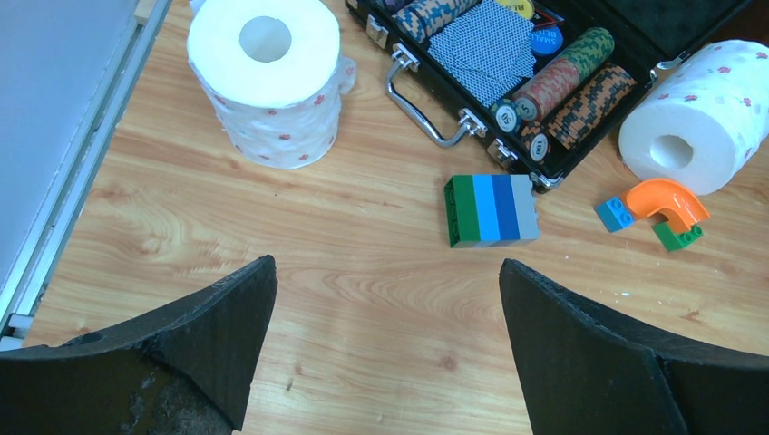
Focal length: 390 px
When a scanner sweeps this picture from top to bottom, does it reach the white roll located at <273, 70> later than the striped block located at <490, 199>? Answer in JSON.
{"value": "no"}

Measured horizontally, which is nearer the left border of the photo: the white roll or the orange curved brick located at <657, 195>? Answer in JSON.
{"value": "the white roll"}

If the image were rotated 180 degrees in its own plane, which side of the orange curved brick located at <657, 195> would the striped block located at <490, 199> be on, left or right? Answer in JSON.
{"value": "right"}

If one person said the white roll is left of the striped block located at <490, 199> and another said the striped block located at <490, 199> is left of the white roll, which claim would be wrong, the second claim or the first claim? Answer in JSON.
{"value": "the second claim"}

